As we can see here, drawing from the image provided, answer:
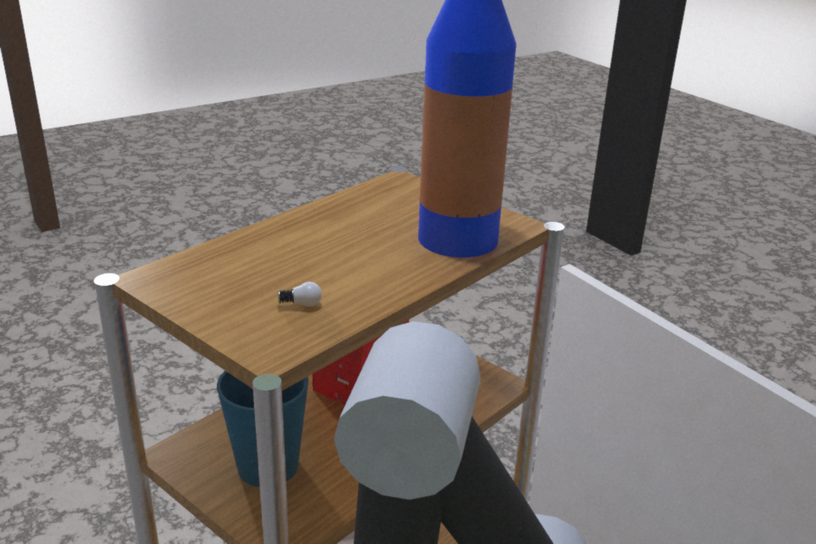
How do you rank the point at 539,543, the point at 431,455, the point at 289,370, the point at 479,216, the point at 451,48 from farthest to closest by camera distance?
the point at 479,216
the point at 451,48
the point at 289,370
the point at 539,543
the point at 431,455

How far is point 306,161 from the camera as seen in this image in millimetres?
4556

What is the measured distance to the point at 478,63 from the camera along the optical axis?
0.687m

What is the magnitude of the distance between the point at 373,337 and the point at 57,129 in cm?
471.9

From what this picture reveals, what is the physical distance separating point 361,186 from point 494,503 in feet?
1.671

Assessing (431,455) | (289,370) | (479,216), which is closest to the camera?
(431,455)

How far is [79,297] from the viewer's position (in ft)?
10.600

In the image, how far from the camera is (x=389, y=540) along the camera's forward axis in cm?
44.7

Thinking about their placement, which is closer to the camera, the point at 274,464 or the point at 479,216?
the point at 274,464

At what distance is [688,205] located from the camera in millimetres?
4196

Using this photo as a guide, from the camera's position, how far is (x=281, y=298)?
0.676 meters

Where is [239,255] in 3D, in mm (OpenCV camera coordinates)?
(-151, -15, 761)

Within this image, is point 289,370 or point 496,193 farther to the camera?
point 496,193

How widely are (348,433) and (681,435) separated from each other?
0.993 metres

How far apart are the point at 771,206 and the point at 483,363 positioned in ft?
12.141

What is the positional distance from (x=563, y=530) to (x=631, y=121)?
315.5 centimetres

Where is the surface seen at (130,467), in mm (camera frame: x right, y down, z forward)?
(-262, 184, 801)

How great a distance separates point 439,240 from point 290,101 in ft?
16.017

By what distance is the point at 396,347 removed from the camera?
0.430 metres

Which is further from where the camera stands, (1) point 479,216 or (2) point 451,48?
(1) point 479,216

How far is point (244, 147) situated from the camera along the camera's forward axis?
4707mm

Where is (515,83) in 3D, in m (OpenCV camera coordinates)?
(0.760, -1.331, 5.996)

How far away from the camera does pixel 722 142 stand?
16.526ft
